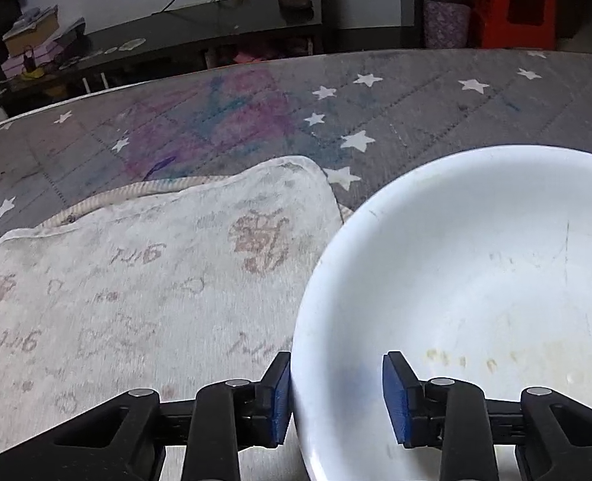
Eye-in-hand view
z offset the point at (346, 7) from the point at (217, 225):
159 cm
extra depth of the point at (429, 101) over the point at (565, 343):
15 cm
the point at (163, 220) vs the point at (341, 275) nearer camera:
the point at (341, 275)
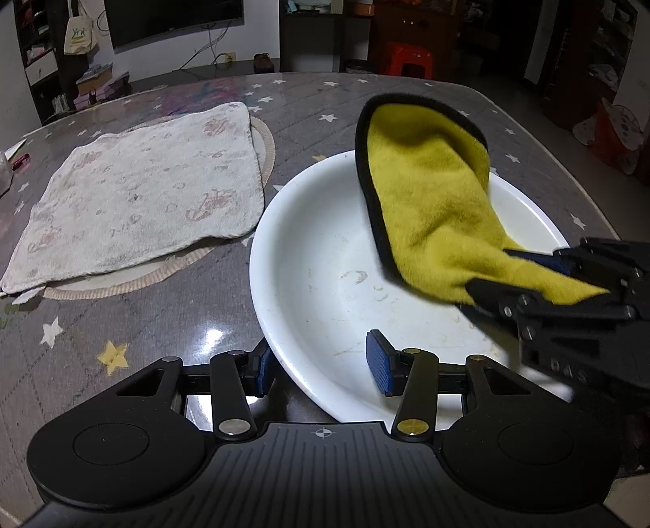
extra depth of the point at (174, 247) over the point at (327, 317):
4 cm
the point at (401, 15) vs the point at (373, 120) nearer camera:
the point at (373, 120)
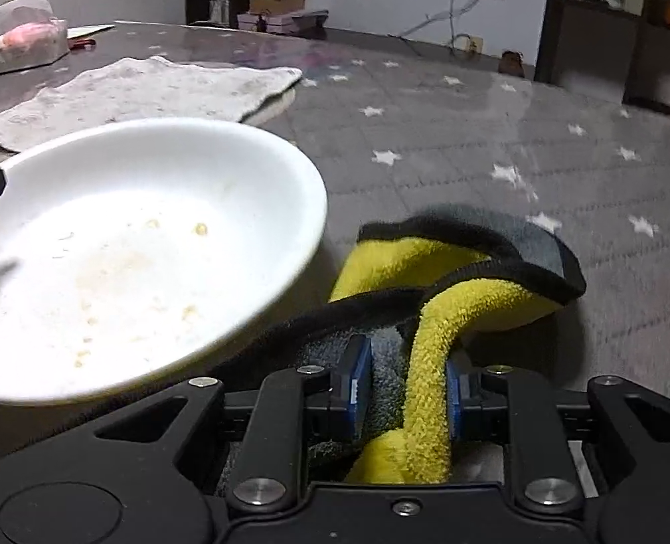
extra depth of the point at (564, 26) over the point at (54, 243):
153 cm
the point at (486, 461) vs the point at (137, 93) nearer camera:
the point at (486, 461)
